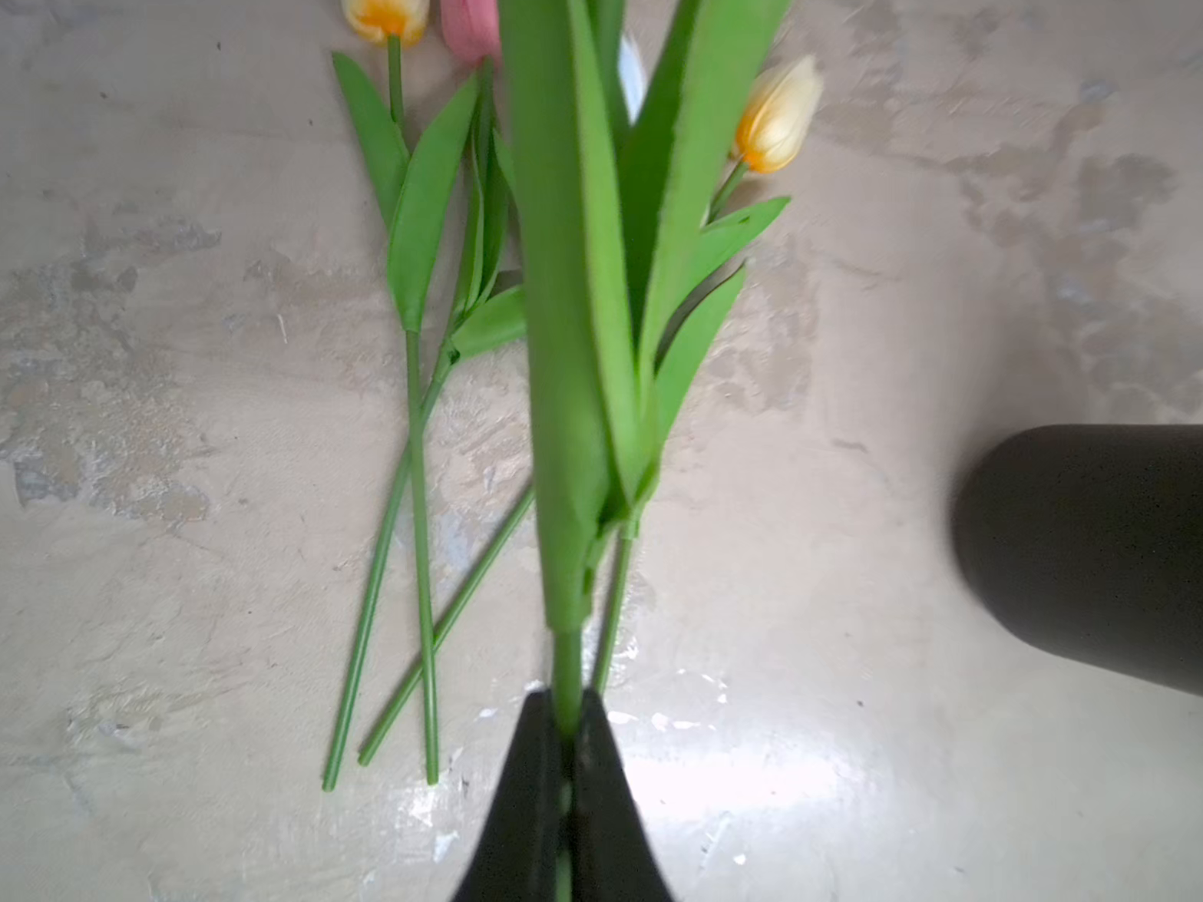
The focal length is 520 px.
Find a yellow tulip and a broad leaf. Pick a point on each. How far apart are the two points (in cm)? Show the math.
Yellow tulip: pixel (387, 17), depth ≈ 21.1 cm
Broad leaf: pixel (438, 151), depth ≈ 21.0 cm
Gap across the image ≈ 5.6 cm
Depth gap = 21.1 - 21.0 = 0.1 cm
Straight-line distance = sqrt(gap across the image^2 + depth gap^2) = sqrt(5.6^2 + 0.1^2) = 5.6 cm
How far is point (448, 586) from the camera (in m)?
0.220
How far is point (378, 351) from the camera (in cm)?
22.3
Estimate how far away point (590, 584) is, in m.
0.080
